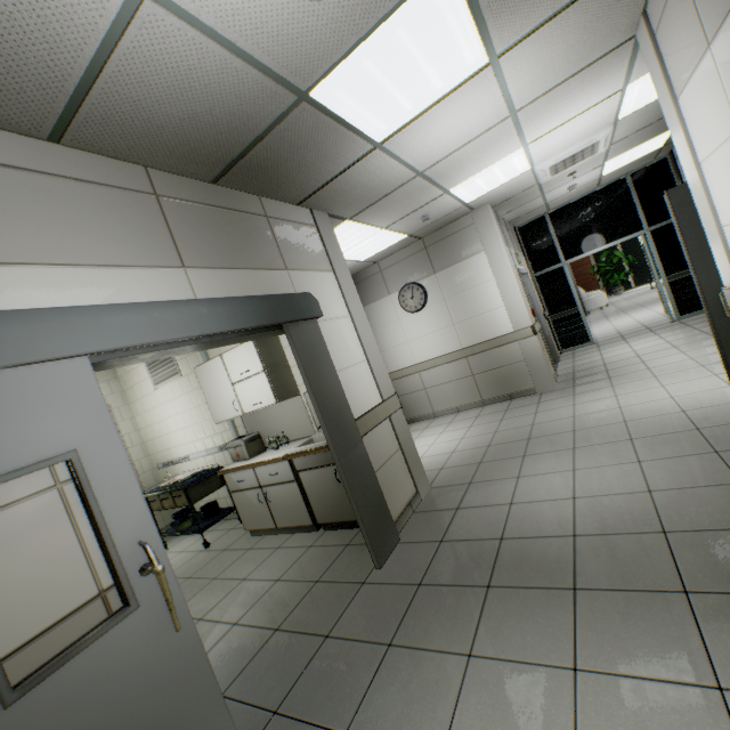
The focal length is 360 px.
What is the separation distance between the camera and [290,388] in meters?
4.39

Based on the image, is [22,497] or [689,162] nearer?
[22,497]

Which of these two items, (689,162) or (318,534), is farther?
(318,534)

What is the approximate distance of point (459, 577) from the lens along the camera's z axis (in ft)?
8.25

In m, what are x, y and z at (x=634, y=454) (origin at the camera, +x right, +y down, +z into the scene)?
(2.38, 0.79, 3.22)

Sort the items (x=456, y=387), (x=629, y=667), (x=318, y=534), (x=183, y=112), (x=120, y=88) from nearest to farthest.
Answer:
(x=629, y=667)
(x=120, y=88)
(x=183, y=112)
(x=318, y=534)
(x=456, y=387)

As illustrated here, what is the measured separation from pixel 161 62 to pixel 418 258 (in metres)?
5.48

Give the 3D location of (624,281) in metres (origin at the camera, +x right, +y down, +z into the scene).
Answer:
(12.73, -4.11, 17.91)

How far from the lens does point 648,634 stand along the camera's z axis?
1678 millimetres

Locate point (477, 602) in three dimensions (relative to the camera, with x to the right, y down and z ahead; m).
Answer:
(0.69, 1.46, 2.24)

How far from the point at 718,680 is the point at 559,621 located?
62cm

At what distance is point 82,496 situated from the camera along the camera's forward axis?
157 cm

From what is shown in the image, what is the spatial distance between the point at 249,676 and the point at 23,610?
1549 mm

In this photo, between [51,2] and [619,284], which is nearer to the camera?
[51,2]

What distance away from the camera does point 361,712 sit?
183 cm

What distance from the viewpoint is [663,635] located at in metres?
1.65

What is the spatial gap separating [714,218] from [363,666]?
3.91 m

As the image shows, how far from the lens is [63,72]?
5.25ft

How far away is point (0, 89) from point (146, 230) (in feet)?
2.59

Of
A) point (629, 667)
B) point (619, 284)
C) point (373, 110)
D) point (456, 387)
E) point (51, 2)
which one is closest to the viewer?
point (51, 2)

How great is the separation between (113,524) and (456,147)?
4.10 metres

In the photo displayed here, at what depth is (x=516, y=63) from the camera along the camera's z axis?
271 centimetres

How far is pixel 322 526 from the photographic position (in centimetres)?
405
